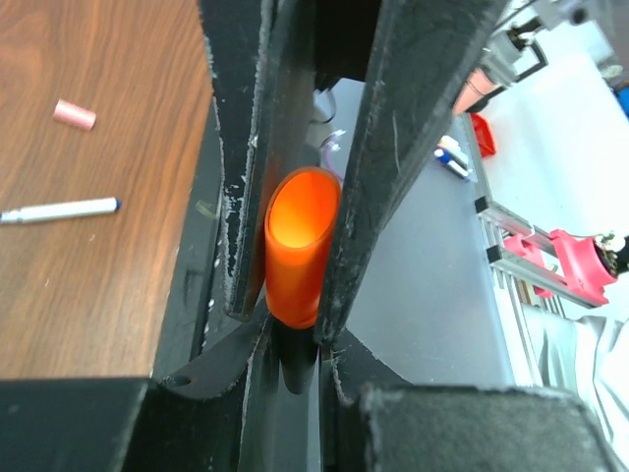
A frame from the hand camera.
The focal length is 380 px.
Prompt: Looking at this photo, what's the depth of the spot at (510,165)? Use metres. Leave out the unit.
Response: 2.61

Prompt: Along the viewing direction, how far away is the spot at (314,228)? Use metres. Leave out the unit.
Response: 0.08

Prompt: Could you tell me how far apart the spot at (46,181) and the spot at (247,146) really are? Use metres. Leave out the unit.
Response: 0.32

